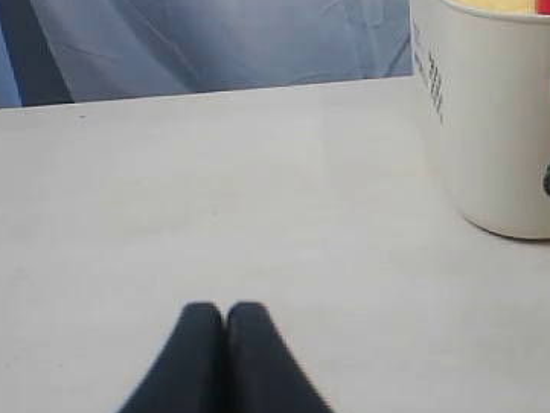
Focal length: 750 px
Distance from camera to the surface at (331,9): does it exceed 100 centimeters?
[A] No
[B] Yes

A

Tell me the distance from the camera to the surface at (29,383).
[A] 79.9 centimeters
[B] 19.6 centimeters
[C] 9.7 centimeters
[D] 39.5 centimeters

D

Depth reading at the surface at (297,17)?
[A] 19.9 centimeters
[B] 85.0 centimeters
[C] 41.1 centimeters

B

